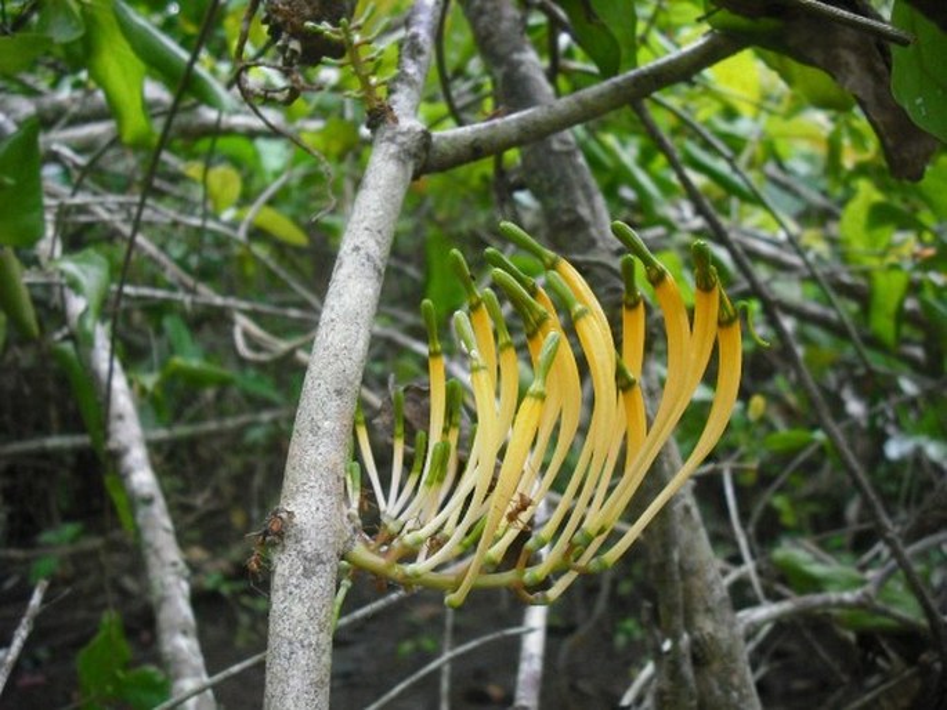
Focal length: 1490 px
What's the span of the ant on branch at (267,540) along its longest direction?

Roughly 0.4 inches

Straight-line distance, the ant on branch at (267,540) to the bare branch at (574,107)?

Roughly 4.2 inches

